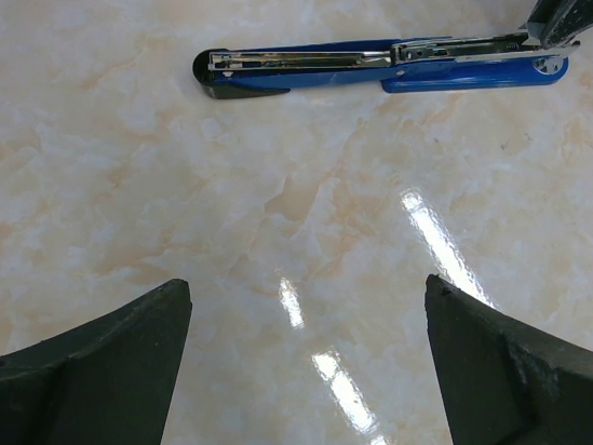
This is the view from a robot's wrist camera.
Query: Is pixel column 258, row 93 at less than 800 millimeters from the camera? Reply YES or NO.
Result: YES
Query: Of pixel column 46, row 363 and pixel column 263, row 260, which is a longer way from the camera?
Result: Pixel column 263, row 260
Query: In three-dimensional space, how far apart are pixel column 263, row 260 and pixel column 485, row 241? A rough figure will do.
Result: 166 millimeters
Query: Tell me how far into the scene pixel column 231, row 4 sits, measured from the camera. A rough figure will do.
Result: 326 millimeters
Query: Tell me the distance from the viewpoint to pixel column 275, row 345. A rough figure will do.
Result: 288 millimeters
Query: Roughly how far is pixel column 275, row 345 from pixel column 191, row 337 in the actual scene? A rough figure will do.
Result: 57 millimeters
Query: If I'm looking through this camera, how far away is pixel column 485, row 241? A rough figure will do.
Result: 312 millimeters
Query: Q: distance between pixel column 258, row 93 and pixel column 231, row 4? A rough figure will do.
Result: 77 millimeters
